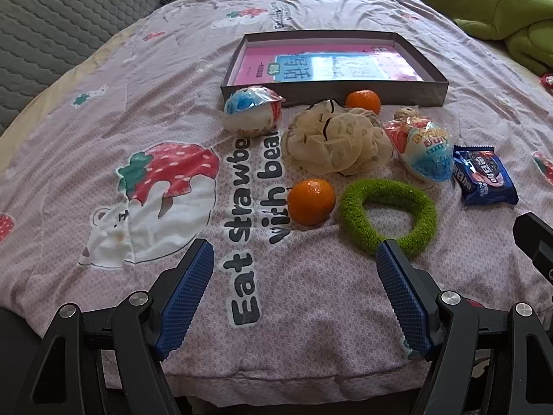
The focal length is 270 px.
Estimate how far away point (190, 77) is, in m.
0.40
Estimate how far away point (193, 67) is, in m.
0.41
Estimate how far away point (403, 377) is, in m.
0.13
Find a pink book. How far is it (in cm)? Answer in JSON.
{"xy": [328, 66], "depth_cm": 40.6}
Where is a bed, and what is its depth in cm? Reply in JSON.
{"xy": [324, 345], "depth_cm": 15.0}
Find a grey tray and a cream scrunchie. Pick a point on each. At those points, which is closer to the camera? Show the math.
Grey tray: pixel (333, 92), depth ≈ 31.9 cm
Cream scrunchie: pixel (337, 143), depth ≈ 22.4 cm
Comparison: 22.4 < 31.9
Closer to the camera: cream scrunchie
